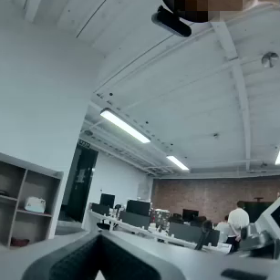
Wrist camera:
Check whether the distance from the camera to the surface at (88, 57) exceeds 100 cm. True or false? True
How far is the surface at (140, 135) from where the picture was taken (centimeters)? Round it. Around 265 cm
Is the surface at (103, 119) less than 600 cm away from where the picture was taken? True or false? True
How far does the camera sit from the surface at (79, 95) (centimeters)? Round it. Around 125 cm
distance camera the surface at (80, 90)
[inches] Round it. Around 50 in
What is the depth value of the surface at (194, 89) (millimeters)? Around 2132 mm
